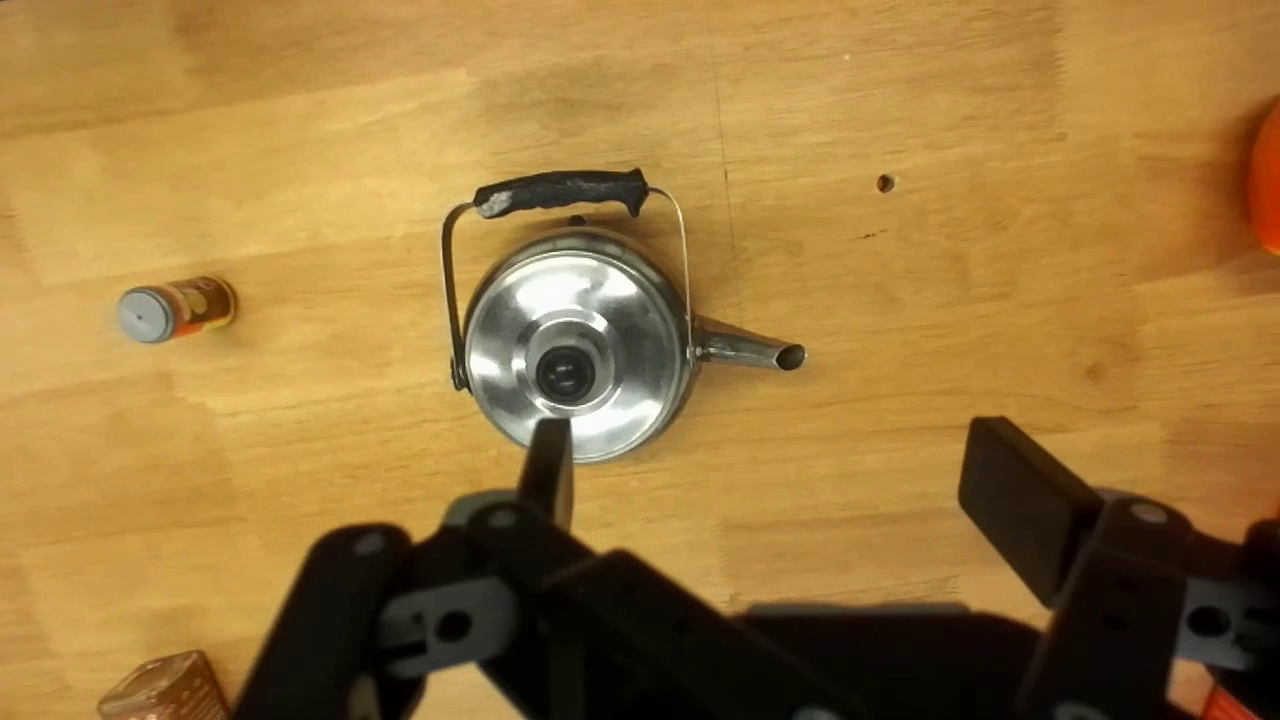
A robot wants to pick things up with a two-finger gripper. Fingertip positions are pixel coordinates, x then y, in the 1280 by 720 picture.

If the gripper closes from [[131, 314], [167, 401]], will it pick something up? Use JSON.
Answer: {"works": false, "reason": "slips"}

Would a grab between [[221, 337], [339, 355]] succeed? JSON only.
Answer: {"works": false, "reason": "misses"}

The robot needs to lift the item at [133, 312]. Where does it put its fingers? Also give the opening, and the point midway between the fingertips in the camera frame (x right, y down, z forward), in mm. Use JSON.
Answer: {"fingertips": [[169, 259], [203, 350]], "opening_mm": 49, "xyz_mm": [-236, -30, 380]}

